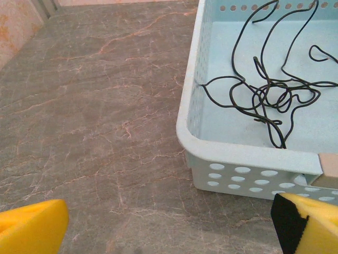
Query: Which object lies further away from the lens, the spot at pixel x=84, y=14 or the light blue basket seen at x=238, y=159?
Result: the spot at pixel x=84, y=14
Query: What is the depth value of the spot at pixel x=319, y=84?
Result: 22.3 centimeters
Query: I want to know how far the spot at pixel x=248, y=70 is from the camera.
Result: 24.6 centimeters
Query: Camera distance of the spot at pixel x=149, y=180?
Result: 18.1 centimeters
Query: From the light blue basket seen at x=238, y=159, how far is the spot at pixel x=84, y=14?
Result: 42.2 centimeters
